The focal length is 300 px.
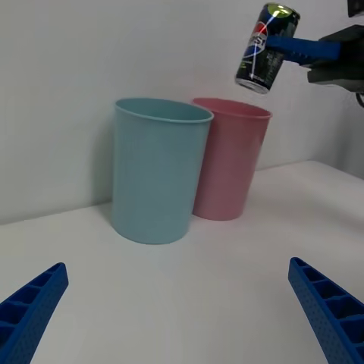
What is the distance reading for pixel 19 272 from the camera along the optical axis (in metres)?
0.390

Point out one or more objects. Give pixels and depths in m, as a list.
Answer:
- can (268, 47): 0.388 m

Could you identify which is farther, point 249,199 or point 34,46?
point 249,199

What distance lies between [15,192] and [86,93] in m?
0.205

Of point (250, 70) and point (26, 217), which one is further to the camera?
point (26, 217)

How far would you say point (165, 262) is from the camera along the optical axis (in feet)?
1.479

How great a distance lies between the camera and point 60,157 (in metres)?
0.519

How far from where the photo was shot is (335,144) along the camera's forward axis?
107.3cm

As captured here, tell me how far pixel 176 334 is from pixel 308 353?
5.90 inches

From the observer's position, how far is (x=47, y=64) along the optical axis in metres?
0.461

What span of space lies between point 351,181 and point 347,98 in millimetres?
320

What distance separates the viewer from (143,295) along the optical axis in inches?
15.12

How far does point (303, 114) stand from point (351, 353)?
0.919m

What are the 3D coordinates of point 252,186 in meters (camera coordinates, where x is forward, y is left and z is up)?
(0.768, -0.180, -0.011)

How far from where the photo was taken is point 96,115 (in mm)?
529

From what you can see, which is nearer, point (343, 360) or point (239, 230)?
point (343, 360)

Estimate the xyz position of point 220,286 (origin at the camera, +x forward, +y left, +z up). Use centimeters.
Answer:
(41.4, -5.4, -14.6)

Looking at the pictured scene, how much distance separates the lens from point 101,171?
577mm
